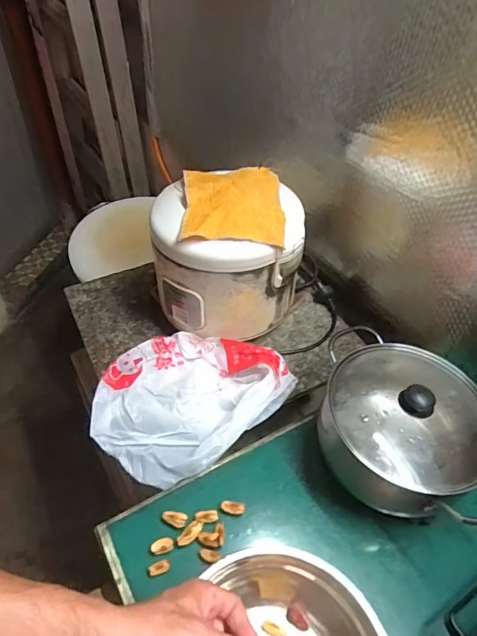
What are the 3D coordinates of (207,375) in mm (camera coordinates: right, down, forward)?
(-54, 100, 769)

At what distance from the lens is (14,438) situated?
162.1 centimetres

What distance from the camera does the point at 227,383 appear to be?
29.39 inches

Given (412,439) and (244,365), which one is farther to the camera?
(244,365)

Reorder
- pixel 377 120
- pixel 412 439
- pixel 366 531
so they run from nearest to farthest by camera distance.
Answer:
pixel 412 439 → pixel 366 531 → pixel 377 120

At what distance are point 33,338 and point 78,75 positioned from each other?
3.391ft

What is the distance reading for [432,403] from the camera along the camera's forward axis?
0.558 metres

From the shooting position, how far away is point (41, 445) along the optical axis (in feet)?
5.309

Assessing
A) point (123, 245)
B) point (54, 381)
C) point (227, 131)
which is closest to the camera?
point (123, 245)

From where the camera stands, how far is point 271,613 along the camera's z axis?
515 mm

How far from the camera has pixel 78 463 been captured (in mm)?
1612

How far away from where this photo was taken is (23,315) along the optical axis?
6.310 ft

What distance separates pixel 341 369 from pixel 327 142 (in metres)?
0.464

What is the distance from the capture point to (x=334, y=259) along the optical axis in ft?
3.172

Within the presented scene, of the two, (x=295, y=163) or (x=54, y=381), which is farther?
(x=54, y=381)

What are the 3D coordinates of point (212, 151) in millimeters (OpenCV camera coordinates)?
(-88, -561, 1484)

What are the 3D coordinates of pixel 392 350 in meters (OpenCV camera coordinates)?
(0.229, 0.048, 0.655)

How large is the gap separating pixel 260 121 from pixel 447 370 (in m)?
1.000

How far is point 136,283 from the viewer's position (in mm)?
950

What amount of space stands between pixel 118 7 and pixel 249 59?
545 millimetres

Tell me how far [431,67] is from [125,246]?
2.629 feet

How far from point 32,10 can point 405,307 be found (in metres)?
1.732

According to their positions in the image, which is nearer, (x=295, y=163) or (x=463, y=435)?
(x=463, y=435)
